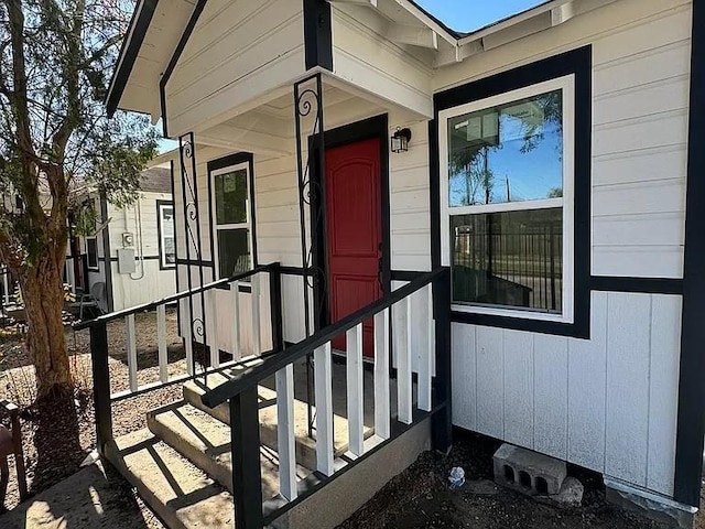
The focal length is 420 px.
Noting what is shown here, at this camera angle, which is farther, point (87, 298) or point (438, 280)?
point (87, 298)

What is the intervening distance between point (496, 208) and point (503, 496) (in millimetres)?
1806

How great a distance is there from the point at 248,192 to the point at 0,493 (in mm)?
3324

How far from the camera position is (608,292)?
2.40 m

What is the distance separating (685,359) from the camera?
85.0 inches

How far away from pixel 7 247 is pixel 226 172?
2.33 m

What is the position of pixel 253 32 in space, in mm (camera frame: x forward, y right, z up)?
(2611, -609, 1432)

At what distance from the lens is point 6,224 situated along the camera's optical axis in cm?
402

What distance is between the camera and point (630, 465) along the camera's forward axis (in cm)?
239

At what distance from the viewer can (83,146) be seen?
433 cm

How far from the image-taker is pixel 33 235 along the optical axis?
407 centimetres

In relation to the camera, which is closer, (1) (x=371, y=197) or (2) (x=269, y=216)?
(1) (x=371, y=197)

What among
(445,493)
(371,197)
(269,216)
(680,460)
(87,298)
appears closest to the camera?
(680,460)

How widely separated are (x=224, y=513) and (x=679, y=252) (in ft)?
9.23

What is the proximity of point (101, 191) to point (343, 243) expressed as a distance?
109 inches

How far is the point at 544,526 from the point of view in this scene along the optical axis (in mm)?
2322

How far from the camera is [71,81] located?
4.07 meters

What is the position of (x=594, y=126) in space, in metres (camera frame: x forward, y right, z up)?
(2.39, 1.37, 0.78)

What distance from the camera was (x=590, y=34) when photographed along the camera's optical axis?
2395 mm

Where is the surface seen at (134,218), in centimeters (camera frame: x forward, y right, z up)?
(990, -509, 107)

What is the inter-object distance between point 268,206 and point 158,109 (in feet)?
4.72

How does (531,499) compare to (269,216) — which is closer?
(531,499)

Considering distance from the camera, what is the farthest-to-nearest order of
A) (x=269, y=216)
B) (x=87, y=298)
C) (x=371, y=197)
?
(x=87, y=298), (x=269, y=216), (x=371, y=197)
